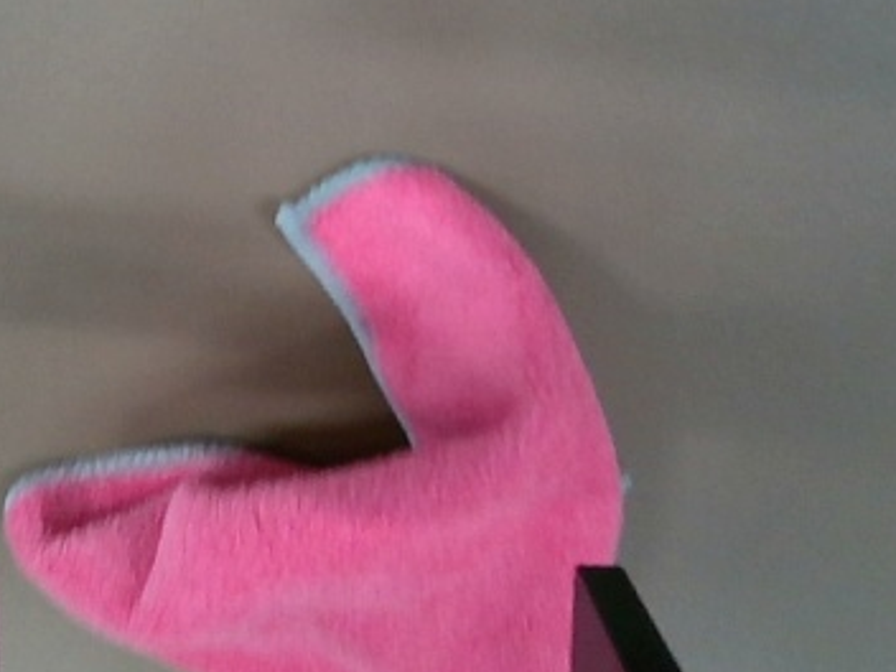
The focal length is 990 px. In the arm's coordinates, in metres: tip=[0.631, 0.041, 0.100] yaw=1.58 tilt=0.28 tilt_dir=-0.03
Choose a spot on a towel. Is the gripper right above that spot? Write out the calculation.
Towel: pixel (378, 599)
Going straight down, the gripper lands at: (316, 307)
Offset right in the picture ≈ 0.015 m
Offset up in the picture ≈ -0.063 m
Picture right, in the arm's axes = (cos(yaw), sin(yaw)) = (cos(1.58), sin(1.58)) = (-0.009, 1.000)
Picture up, in the arm's axes = (-sin(yaw), cos(yaw)) = (-1.000, -0.009)
Move = offset right × picture right + offset up × picture up = 0.015 × (-0.009, 1.000) + (-0.063) × (-1.000, -0.009) = (0.063, 0.016) m
New position = tip + move = (0.631, 0.041) + (0.063, 0.016) = (0.694, 0.057) m
Distance to move = √(0.063² + 0.016²) = 0.065 m
Lined up (within 0.02 m)? 0.065 ≥ 0.02, so no
